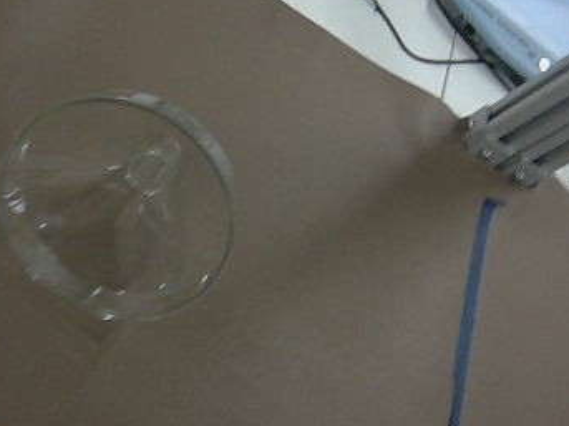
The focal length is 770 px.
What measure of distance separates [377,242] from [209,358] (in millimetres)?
142

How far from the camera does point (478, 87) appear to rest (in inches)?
30.73

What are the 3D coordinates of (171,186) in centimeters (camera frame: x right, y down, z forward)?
(-6.3, -1.5, 42.9)

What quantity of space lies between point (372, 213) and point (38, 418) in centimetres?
24.1

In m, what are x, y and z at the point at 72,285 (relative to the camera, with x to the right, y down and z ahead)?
(-0.105, 0.036, 0.379)

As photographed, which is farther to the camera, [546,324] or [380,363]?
[546,324]

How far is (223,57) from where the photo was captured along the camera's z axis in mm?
484

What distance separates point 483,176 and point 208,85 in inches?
8.62

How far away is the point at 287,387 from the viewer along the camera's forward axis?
42.1 cm

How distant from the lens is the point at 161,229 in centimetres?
41.7

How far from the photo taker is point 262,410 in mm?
408

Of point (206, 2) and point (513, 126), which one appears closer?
point (206, 2)

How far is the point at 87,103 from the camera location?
0.42 m

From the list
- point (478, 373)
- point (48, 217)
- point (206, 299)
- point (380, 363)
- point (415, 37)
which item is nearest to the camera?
point (48, 217)

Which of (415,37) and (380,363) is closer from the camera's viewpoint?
(380,363)

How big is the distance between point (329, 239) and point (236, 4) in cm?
17.0

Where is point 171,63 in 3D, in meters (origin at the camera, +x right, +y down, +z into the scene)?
(-0.069, -0.091, 0.461)

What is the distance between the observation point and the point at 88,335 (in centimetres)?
37.5

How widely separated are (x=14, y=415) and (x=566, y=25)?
737 mm

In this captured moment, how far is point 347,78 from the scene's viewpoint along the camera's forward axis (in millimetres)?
532

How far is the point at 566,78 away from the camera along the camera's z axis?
19.53 inches

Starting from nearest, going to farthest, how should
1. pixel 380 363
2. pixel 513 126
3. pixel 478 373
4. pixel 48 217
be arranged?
pixel 48 217 → pixel 380 363 → pixel 478 373 → pixel 513 126

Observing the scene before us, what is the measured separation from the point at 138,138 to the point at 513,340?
0.28 metres
